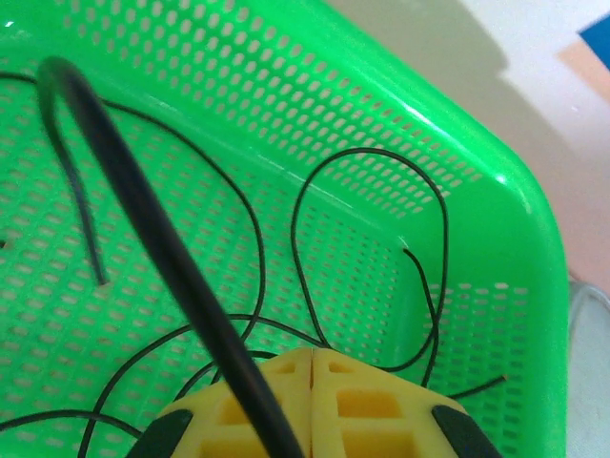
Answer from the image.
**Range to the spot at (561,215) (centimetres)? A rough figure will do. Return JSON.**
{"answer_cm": 36}

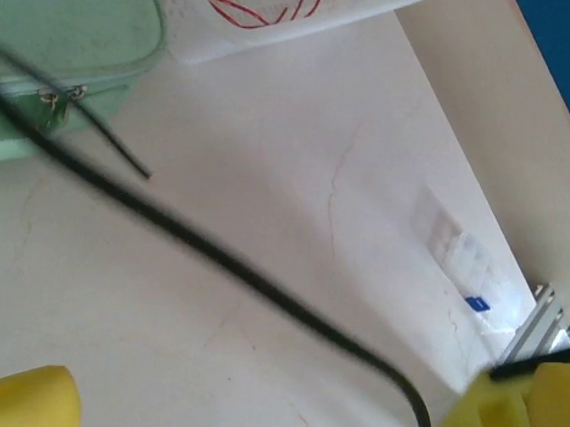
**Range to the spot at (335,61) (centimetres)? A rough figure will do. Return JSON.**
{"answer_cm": 56}

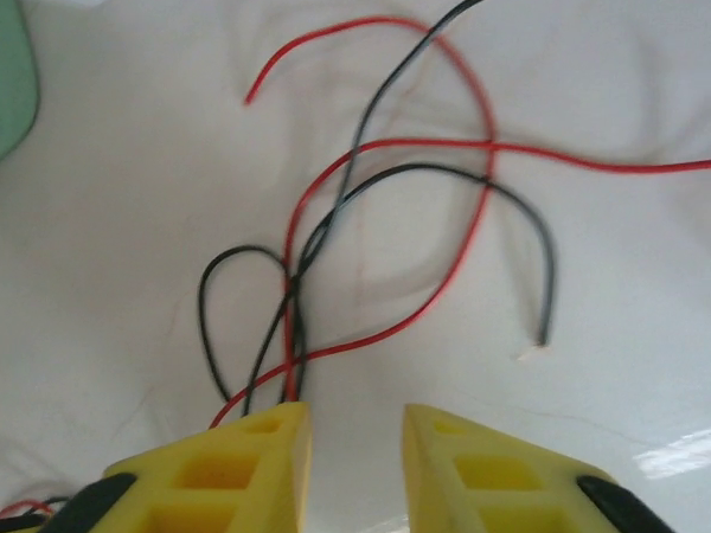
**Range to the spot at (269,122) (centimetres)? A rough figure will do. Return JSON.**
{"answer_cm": 23}

